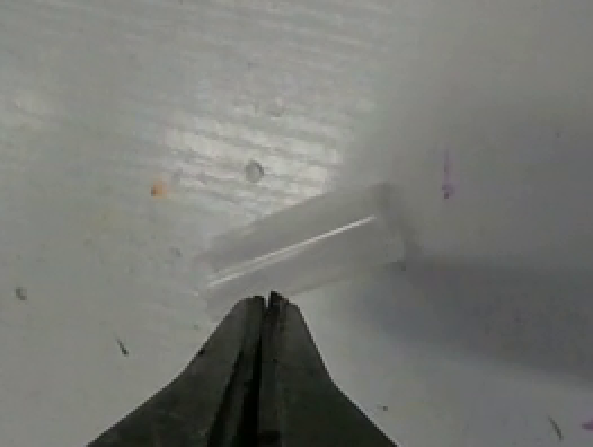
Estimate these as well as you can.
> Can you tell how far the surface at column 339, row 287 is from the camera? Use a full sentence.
The surface at column 339, row 287 has a depth from the camera of 17.7 centimetres.
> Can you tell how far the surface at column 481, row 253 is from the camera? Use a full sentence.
The surface at column 481, row 253 has a depth from the camera of 16.7 centimetres.
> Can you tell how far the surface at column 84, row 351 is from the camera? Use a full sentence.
The surface at column 84, row 351 has a depth from the camera of 19.8 centimetres.
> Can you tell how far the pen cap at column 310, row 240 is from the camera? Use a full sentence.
The pen cap at column 310, row 240 has a depth from the camera of 17.5 centimetres.
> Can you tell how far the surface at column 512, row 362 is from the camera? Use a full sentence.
The surface at column 512, row 362 has a depth from the camera of 17.3 centimetres.
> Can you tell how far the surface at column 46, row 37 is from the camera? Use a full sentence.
The surface at column 46, row 37 has a depth from the camera of 17.4 centimetres.
